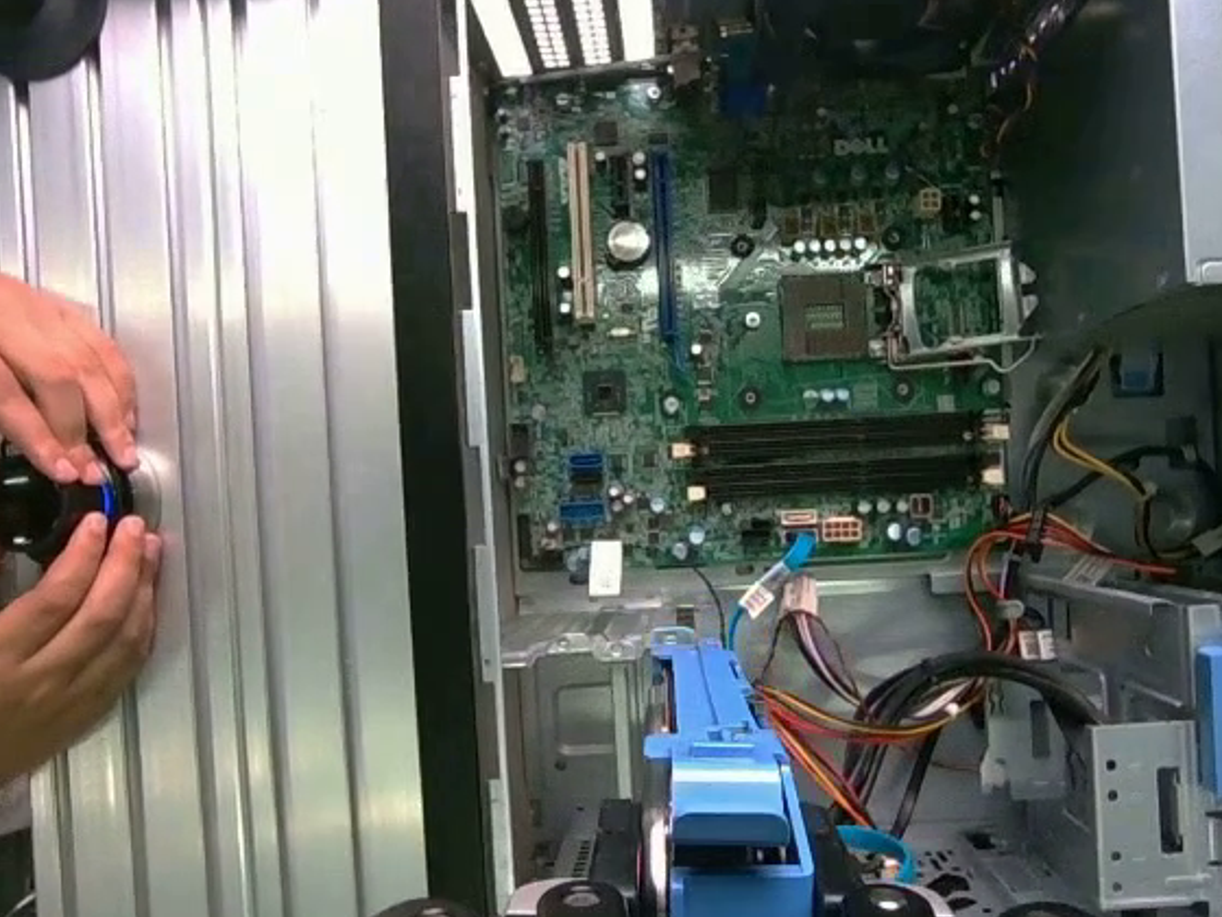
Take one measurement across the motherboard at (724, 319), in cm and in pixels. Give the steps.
True size ~ 24.5 cm
Endpoints: (505, 327), (1020, 309)
Apparent size = sqrt((1020 - 505)**2 + (327 - 309)**2) = 515 px
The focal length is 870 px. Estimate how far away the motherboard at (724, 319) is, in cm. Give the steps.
Distance from the camera = focal length * true size / apparent size = 870 * 24.5 / 515 = 41.4 cm
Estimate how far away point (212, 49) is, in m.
0.448
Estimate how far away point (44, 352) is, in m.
0.402
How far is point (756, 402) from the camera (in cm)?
42.4
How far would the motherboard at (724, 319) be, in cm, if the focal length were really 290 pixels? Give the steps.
Distance from the camera = focal length * true size / apparent size = 290 * 24.5 / 515 = 13.8 cm
